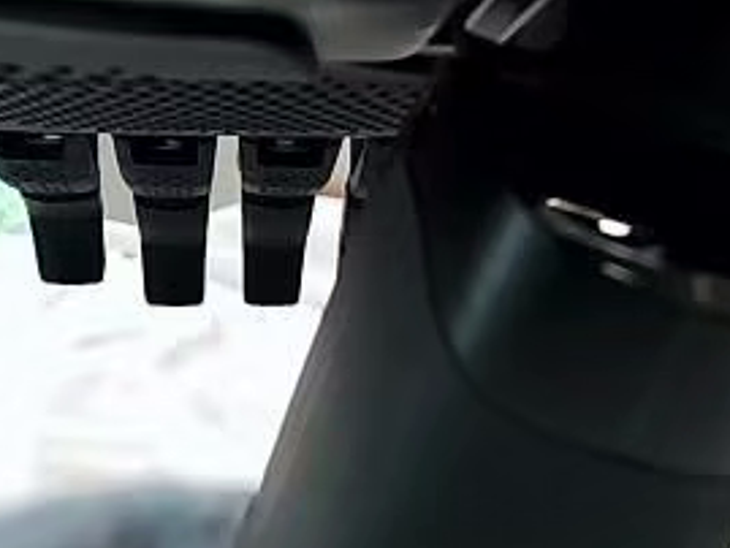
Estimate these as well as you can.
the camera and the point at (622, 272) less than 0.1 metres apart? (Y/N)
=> Y
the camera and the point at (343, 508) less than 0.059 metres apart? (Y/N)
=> N
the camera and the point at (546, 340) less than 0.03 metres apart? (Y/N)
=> N
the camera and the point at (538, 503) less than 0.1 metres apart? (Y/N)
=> Y
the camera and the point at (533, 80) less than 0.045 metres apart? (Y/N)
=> N
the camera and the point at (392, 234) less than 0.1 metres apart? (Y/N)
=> Y
